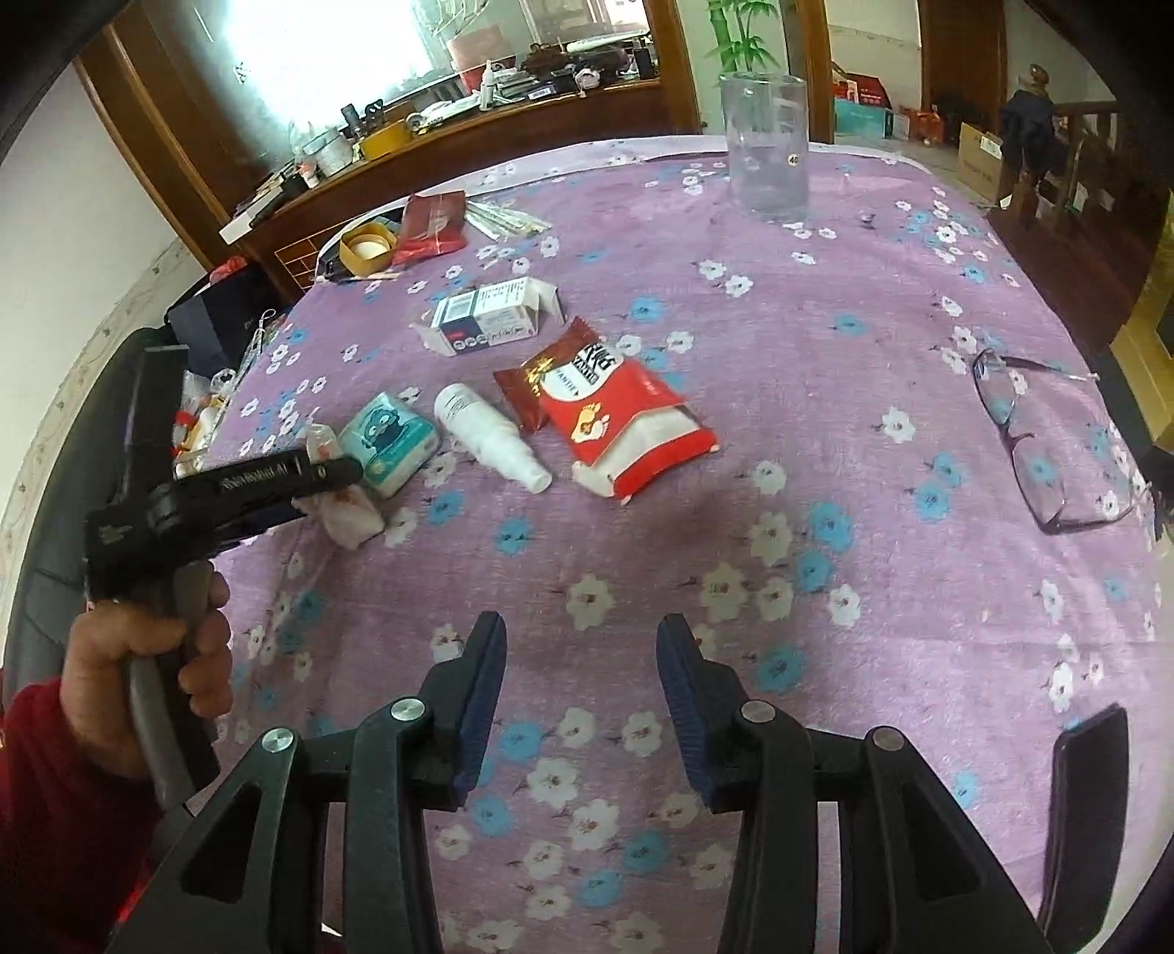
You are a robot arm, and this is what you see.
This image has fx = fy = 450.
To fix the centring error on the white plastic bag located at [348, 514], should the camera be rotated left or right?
left

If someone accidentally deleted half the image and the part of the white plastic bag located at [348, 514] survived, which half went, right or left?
right

